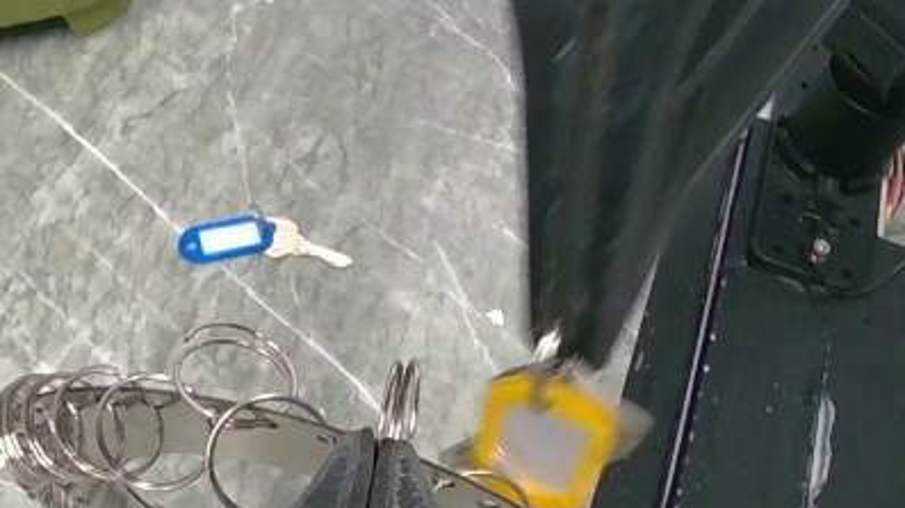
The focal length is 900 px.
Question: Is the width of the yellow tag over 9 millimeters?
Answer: yep

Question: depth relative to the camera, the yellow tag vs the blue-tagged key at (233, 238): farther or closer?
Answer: closer

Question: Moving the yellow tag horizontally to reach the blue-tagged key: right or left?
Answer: left

